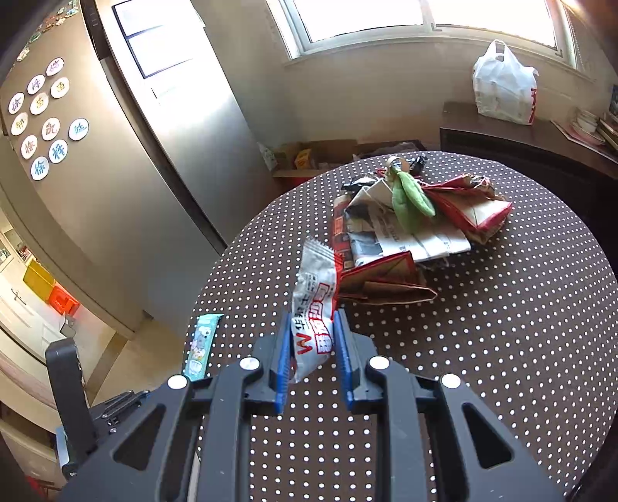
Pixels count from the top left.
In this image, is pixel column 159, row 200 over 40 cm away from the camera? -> yes
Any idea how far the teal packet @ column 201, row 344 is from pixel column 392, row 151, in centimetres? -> 103.0 cm
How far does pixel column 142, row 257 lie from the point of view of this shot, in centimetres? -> 72.4 cm
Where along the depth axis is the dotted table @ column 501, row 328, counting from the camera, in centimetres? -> 15.1 cm
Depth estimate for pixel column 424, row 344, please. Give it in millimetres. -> 173 mm
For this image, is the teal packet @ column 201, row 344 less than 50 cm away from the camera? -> yes
